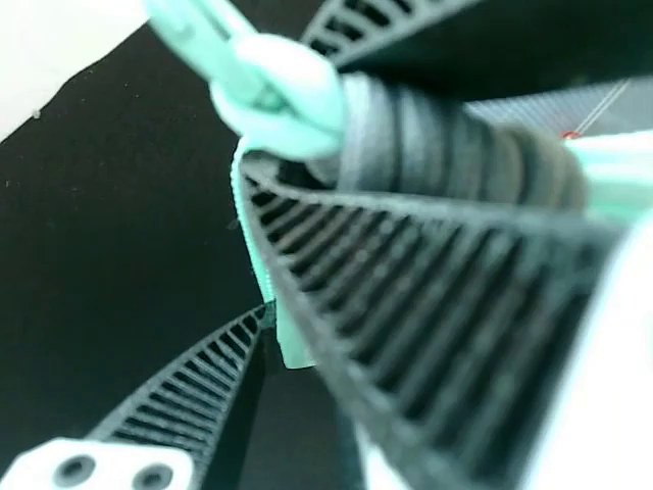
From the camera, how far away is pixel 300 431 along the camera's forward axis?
0.306 metres

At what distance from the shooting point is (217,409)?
9.4 centimetres

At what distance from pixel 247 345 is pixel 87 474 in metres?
0.049

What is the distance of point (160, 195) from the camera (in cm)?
36.2

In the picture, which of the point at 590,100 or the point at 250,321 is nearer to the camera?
the point at 250,321

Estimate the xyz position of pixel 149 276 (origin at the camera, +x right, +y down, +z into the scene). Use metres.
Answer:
(-0.136, 0.020, 0.356)

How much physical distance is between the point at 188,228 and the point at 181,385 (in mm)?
267

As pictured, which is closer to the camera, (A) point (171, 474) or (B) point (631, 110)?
(A) point (171, 474)

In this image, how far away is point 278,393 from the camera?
315mm

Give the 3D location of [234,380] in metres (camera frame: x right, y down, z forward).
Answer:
(-0.020, 0.029, 0.102)

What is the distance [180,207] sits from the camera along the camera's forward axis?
1.162ft

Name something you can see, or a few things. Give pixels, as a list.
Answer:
- dark zipper teeth [459,153]

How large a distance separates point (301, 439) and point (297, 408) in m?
0.020

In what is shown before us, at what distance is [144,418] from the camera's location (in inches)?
3.46

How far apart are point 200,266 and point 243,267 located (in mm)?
36

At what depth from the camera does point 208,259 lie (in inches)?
13.43

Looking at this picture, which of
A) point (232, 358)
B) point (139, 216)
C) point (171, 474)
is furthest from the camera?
point (139, 216)

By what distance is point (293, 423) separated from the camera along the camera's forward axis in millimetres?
309
